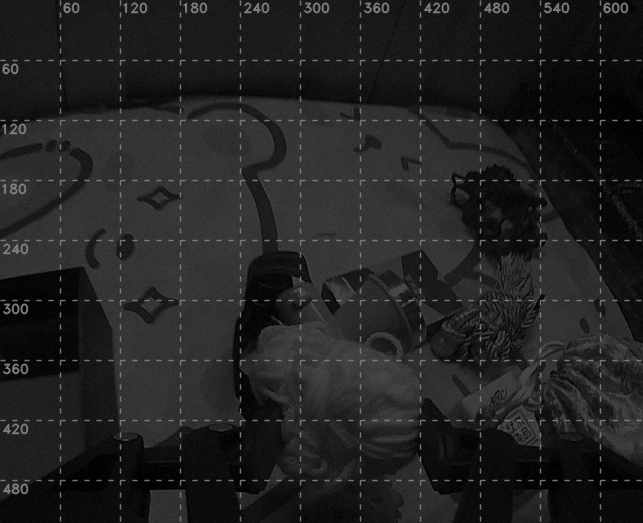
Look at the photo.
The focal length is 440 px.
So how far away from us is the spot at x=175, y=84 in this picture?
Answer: Depth: 421 millimetres.
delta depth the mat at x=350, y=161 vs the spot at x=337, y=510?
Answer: It's 214 millimetres farther away.
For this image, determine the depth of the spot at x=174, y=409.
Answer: It's roughly 237 millimetres from the lens.
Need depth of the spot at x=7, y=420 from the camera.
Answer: 206 millimetres.
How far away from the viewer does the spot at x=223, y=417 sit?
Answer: That's 241 millimetres.
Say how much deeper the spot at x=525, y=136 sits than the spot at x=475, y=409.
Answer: That's about 262 millimetres.
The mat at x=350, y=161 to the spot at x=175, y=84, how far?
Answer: Somewhere around 206 millimetres.
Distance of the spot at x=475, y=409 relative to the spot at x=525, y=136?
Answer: approx 405 millimetres
